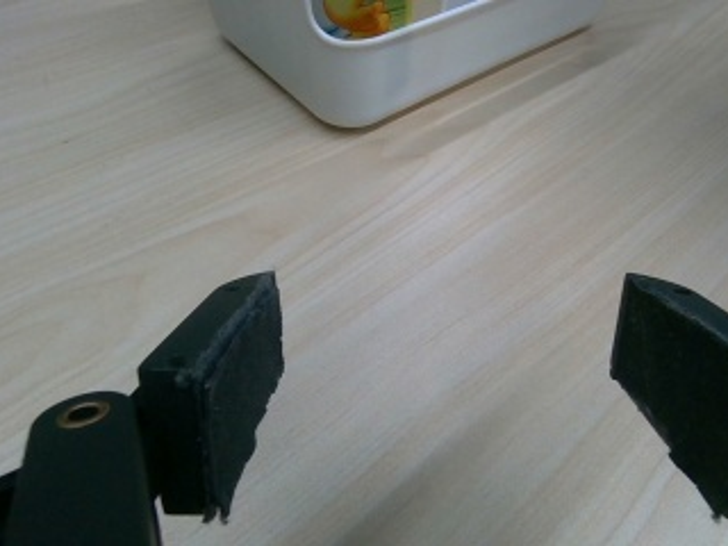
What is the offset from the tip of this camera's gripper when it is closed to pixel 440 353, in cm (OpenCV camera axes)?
(0.8, 2.1, 6.2)

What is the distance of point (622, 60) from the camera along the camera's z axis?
0.29 m

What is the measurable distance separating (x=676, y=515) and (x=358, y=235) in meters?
0.15

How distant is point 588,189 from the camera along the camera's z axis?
0.731 ft

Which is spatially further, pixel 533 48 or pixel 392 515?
pixel 533 48

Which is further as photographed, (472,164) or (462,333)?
(472,164)

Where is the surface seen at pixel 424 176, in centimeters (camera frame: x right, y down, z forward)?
(2.8, -4.5, 22.7)

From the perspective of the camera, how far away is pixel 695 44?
11.82 inches

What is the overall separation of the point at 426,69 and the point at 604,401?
0.537 ft

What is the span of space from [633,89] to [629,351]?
0.24 meters

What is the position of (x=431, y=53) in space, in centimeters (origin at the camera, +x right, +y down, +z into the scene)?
(3.1, -10.0, 22.3)

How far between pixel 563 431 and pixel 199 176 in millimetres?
181

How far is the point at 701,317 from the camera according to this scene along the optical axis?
7.4 centimetres

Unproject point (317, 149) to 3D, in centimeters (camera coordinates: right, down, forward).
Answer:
(-2.2, -5.9, 23.6)

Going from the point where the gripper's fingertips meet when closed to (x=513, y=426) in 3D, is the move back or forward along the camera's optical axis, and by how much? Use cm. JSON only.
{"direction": "forward", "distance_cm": 4.7}

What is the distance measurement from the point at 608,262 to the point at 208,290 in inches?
6.32

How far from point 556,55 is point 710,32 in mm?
122

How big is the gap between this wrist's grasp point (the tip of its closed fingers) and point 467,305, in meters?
0.08

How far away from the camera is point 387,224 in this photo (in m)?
0.21

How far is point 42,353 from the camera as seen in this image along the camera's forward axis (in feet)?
0.57

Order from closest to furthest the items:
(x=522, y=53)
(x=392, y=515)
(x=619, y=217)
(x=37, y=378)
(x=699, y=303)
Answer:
(x=699, y=303) → (x=392, y=515) → (x=37, y=378) → (x=619, y=217) → (x=522, y=53)

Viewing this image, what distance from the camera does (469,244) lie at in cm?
20.3

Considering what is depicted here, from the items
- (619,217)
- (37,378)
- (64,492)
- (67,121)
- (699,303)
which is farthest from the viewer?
(67,121)

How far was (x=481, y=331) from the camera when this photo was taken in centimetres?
18.0

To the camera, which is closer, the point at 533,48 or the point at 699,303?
the point at 699,303

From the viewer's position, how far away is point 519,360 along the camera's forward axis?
0.567 feet

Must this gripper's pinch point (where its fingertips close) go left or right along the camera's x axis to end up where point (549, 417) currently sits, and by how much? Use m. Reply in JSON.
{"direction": "right", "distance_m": 0.043}
